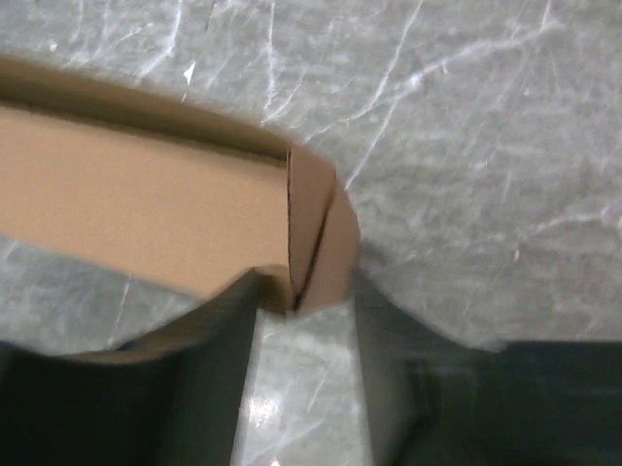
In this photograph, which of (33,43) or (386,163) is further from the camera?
(33,43)

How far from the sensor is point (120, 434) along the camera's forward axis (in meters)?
0.05

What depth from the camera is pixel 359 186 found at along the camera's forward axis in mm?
350

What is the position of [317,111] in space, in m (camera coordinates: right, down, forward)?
(-0.001, -0.117, 0.373)

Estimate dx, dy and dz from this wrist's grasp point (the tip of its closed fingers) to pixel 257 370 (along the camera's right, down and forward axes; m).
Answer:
(-0.047, 0.100, 0.176)

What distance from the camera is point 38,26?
0.45 meters

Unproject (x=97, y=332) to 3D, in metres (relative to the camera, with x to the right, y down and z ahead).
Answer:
(-0.205, 0.094, 0.352)

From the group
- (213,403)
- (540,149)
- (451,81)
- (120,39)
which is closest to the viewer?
(213,403)

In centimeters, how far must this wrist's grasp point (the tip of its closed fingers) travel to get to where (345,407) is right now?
20.5

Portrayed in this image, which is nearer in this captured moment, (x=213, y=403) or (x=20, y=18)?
(x=213, y=403)

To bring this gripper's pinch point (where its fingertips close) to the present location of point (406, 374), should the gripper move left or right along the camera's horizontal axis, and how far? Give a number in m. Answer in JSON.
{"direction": "right", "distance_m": 0.017}

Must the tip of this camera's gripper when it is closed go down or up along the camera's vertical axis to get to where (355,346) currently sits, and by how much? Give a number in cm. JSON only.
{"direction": "down", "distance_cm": 7.8}

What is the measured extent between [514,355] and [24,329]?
0.45 m

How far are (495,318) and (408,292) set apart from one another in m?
0.07

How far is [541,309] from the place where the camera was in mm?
306

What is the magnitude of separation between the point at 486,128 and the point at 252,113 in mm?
224

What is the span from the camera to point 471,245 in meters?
0.33

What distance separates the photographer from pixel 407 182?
34.5 cm

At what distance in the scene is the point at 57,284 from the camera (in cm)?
36.8

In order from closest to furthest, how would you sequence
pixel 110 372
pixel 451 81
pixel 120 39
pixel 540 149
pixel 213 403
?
pixel 110 372 < pixel 213 403 < pixel 540 149 < pixel 451 81 < pixel 120 39

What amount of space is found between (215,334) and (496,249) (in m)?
0.29

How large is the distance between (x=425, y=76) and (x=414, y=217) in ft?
0.47

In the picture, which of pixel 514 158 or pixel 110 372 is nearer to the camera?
pixel 110 372

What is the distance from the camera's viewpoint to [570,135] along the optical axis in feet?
1.10

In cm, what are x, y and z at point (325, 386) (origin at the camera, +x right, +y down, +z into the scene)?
(0.6, 12.9, 31.5)

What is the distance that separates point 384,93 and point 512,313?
229 millimetres

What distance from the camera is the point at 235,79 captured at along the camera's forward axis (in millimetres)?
393
